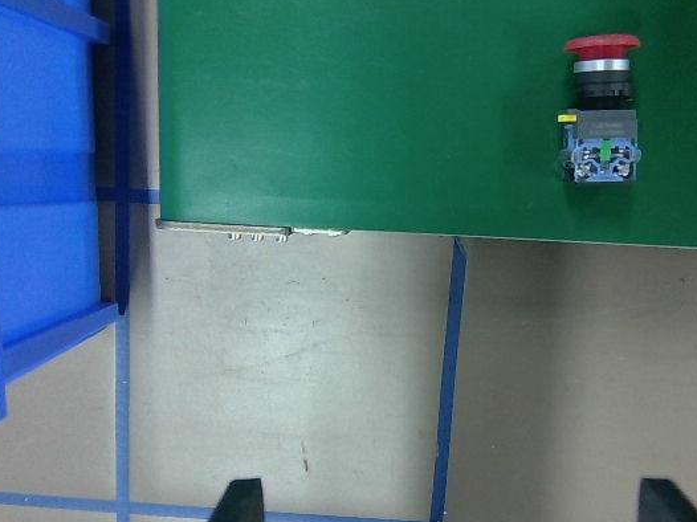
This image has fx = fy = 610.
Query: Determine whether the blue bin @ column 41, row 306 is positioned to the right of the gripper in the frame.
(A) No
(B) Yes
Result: (A) No
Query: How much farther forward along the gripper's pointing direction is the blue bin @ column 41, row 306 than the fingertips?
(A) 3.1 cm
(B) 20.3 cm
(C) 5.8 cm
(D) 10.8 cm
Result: (B) 20.3 cm
